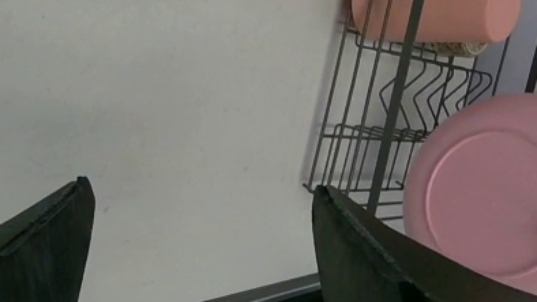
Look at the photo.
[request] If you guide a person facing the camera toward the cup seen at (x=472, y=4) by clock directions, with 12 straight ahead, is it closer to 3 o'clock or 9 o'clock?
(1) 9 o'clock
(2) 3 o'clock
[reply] 1
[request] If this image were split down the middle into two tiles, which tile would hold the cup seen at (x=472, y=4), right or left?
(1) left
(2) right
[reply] 2
